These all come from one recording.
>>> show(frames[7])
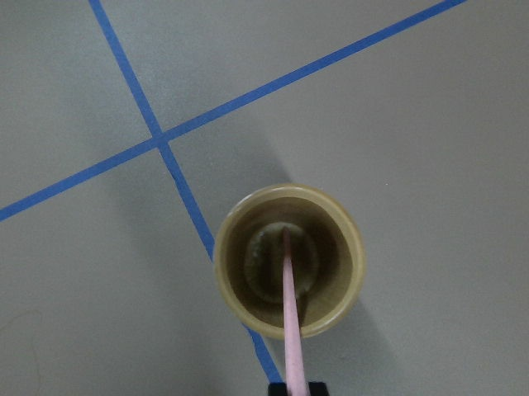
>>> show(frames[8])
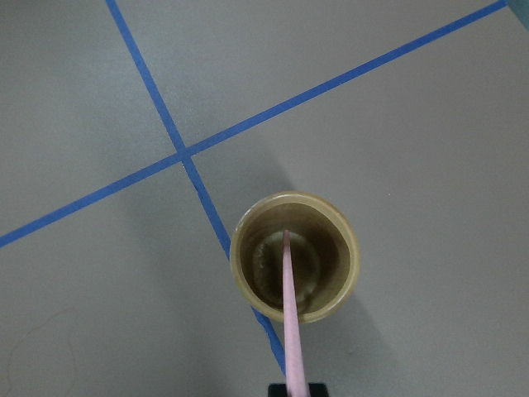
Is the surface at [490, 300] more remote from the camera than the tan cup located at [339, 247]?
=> Yes.
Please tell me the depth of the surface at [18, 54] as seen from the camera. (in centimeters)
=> 41.6
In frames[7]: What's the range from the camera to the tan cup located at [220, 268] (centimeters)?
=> 21.5
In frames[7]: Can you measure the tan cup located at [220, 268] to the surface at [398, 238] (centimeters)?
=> 18.1
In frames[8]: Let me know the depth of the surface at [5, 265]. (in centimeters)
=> 36.4
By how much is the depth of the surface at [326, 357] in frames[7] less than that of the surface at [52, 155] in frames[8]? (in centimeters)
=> 7.6
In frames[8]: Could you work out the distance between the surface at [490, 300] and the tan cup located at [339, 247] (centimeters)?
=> 18.3
